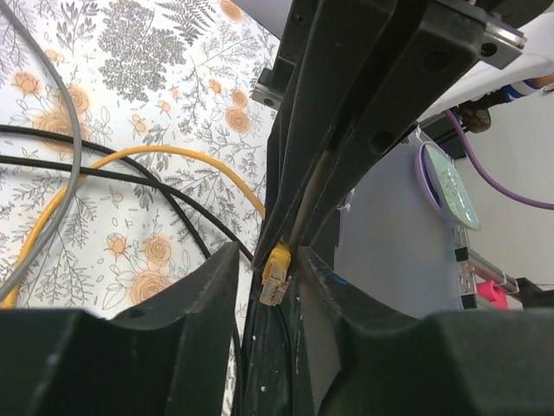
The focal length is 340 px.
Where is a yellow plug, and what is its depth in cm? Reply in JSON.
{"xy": [273, 277], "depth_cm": 13.8}
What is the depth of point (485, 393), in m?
0.03
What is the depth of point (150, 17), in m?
0.44
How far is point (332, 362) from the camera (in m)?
0.05
